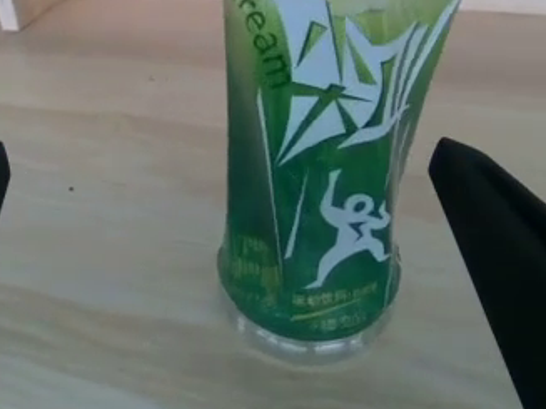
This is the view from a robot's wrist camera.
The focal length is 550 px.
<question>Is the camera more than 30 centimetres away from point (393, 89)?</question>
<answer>nope</answer>
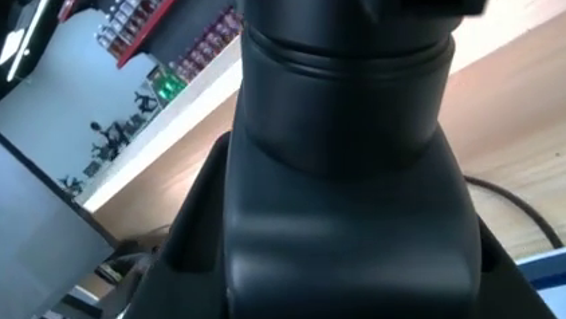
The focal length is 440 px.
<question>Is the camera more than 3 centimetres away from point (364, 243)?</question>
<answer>yep</answer>
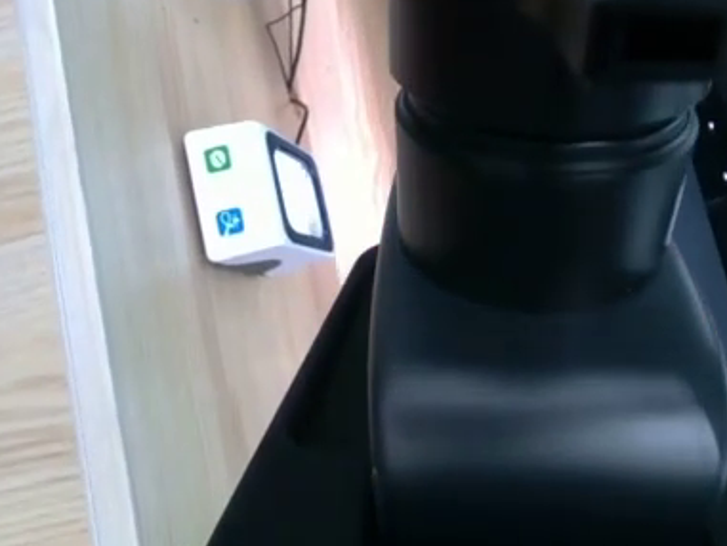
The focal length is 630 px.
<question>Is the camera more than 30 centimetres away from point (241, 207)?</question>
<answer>yep</answer>
